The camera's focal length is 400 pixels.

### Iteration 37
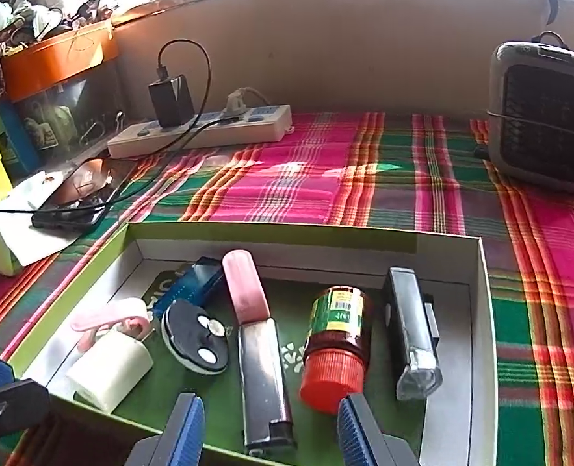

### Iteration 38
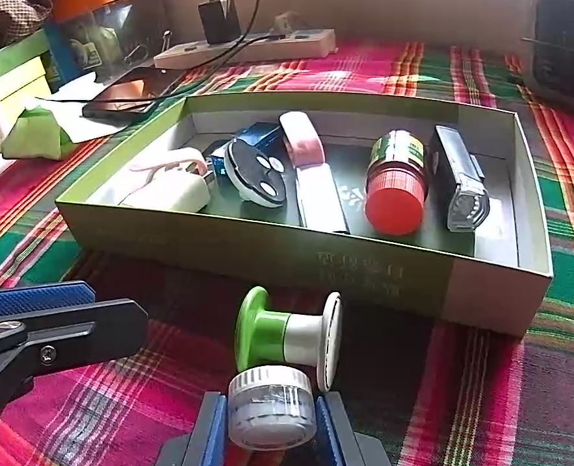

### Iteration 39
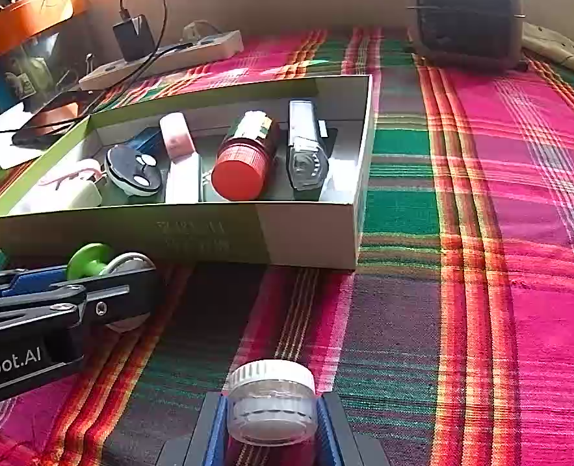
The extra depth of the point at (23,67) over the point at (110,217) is 39.6 centimetres.
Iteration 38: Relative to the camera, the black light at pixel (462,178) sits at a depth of 17.4 centimetres.
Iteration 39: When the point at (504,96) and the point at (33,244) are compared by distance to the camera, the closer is the point at (33,244).
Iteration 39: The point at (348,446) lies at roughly 8.2 centimetres from the camera.
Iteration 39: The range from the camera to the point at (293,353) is 14.3 centimetres.
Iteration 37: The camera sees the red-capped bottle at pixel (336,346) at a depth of 16.8 centimetres.
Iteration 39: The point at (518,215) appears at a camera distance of 18.0 centimetres.
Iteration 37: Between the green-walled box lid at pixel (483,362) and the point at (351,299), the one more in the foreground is the green-walled box lid at pixel (483,362).
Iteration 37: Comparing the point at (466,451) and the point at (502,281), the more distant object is the point at (502,281).
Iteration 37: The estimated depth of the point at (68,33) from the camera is 51.3 centimetres.
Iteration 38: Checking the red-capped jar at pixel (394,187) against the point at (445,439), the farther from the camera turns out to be the red-capped jar at pixel (394,187).
